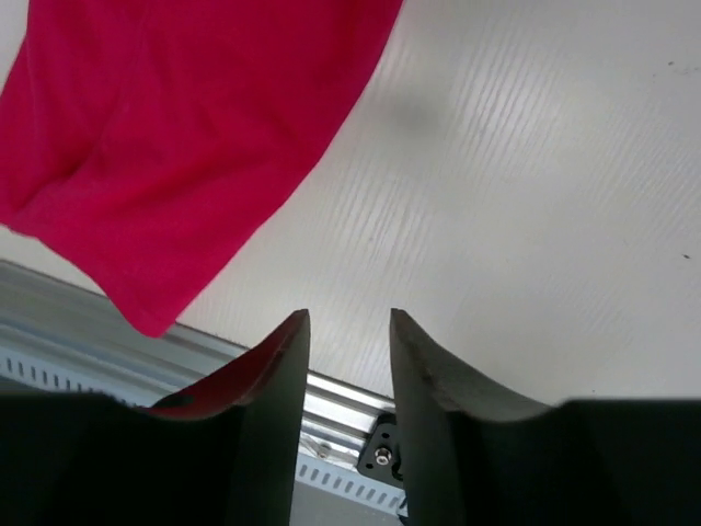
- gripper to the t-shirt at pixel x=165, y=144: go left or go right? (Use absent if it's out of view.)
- Left
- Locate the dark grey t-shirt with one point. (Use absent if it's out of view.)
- absent
